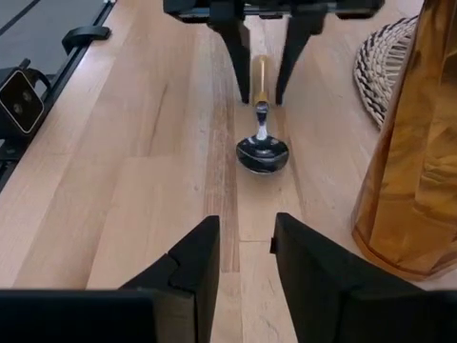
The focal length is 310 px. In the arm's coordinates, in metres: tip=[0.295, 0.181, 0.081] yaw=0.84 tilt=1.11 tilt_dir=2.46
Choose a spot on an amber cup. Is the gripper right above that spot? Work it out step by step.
Amber cup: pixel (436, 211)
Spot straight below the gripper: (248, 311)
Gap right in the image: about 0.090 m
Gap up in the image: about 0.023 m
Image right, in the arm's axes = (cos(yaw), sin(yaw)) = (cos(0.84), sin(0.84)) = (0.667, 0.745)
Image up, in the arm's axes = (-sin(yaw), cos(yaw)) = (-0.745, 0.667)
Move = gap right * image right + gap up * image up = 0.090 * (0.667, 0.745) + 0.023 * (-0.745, 0.667) = (0.043, 0.082) m
Target = tip + move = (0.295, 0.181) + (0.043, 0.082) = (0.338, 0.263) m
Length of the move = sqrt(0.043^2 + 0.082^2) = 0.093 m
Lined up (within 0.02 m)? 0.093 >= 0.02, so no
